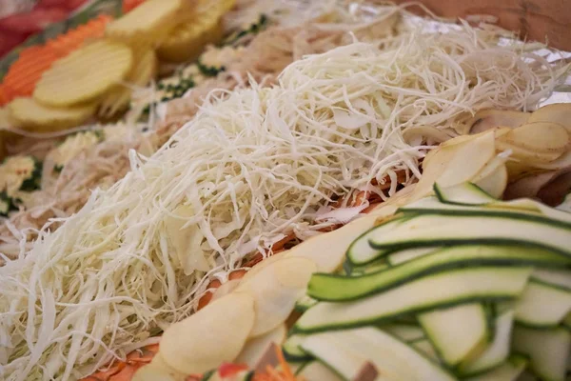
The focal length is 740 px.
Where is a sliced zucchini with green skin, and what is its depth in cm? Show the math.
Position in the image: (429, 268)
Opposite edges: (307, 290), (568, 258)
Size in pixels = sqrt((568 - 307)**2 + (290 - 258)**2) = 263 px
True size ~ 14.8 cm
Depth = focal length * true size / size in pixels = 740 * 14.8 / 263 = 41.6 cm
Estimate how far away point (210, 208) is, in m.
0.575
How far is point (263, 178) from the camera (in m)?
0.580
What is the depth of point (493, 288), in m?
0.401
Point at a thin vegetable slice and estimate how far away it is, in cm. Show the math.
Position in the image: (419, 297)
Opposite edges: (295, 326), (529, 272)
Size in pixels = sqrt((529 - 295)**2 + (326 - 272)**2) = 240 px
True size ~ 13.2 cm
Depth = focal length * true size / size in pixels = 740 * 13.2 / 240 = 40.7 cm
